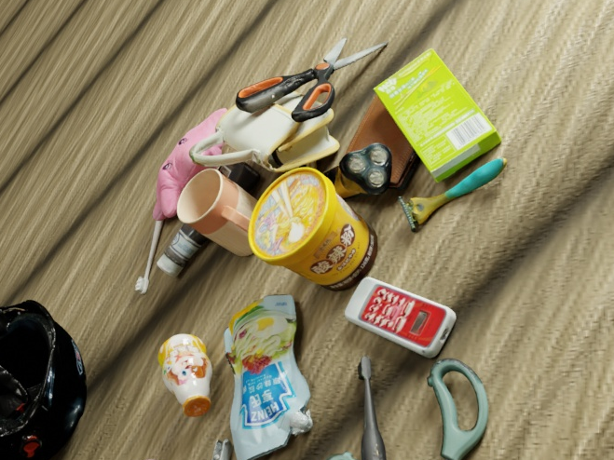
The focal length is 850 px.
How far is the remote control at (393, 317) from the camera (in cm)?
91.1
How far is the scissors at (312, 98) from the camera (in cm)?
113.7
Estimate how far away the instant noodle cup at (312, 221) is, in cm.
98.9
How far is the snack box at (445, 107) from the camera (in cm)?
98.8
